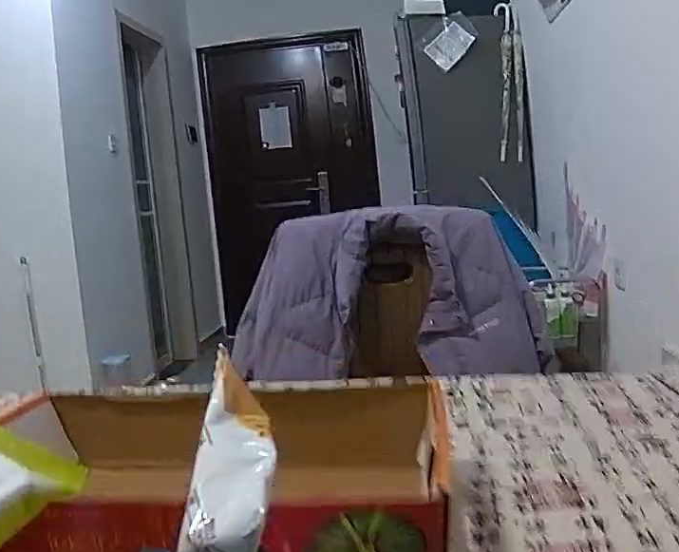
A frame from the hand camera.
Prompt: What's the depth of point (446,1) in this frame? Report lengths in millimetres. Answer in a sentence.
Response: Looking through the camera, point (446,1) is about 3148 mm away.

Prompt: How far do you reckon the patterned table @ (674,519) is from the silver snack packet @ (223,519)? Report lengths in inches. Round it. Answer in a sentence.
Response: Measured point to point, the patterned table @ (674,519) and the silver snack packet @ (223,519) are 16 in apart.

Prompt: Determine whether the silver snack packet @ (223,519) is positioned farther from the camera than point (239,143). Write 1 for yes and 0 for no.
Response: 0

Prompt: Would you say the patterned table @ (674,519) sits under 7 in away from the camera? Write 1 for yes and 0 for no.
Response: 0

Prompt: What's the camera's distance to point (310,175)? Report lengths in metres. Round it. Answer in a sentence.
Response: The z-distance from the camera to point (310,175) is 4.89 m.

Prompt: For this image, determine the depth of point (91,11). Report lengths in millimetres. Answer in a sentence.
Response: The distance between the lens and point (91,11) is 3169 mm.

